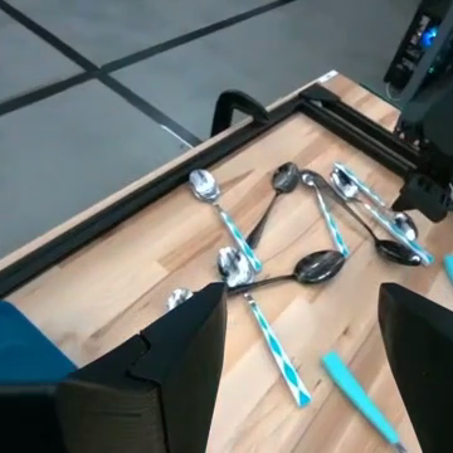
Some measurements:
- To slide the black spoon seen at (318, 266) away from the centre of the photo, which side of it should you push on, right or left?
- Left.
- If the gripper sweeps from the far right of the camera view to the far left, does it pass the black spoon seen at (318, 266) before or after passing its current position?
- Before.
